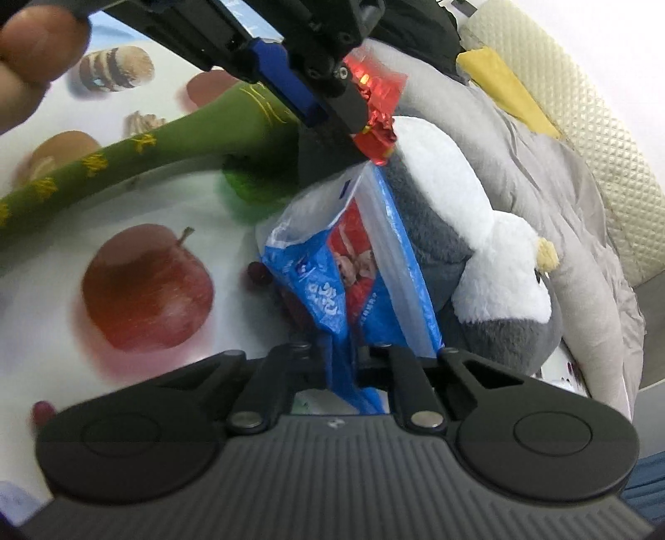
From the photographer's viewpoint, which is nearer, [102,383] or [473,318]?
[102,383]

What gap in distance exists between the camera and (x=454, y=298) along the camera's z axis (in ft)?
0.75

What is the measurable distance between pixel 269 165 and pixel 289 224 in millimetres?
104

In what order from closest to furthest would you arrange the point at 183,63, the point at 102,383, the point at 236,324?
1. the point at 102,383
2. the point at 236,324
3. the point at 183,63

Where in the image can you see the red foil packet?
(374, 112)

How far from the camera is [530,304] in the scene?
20.8 centimetres

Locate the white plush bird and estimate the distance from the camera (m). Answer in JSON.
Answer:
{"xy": [449, 195], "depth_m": 0.213}

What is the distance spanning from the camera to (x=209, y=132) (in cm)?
20.5

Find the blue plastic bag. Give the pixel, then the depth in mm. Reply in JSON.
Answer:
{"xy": [333, 266], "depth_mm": 161}

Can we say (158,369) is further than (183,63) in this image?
No

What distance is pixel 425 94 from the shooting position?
0.45m

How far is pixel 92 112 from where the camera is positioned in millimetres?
189

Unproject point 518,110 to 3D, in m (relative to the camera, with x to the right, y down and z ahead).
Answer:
(0.874, -0.708, 1.176)

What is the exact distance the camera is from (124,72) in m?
0.23

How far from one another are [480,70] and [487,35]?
1.312ft

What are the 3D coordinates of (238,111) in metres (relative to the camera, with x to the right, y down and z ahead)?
(-0.081, -0.119, 0.223)

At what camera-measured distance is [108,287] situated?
0.15 metres

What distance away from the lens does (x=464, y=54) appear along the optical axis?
3.961ft

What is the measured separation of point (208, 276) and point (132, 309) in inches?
2.28

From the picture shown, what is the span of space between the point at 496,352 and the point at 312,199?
7.08 inches
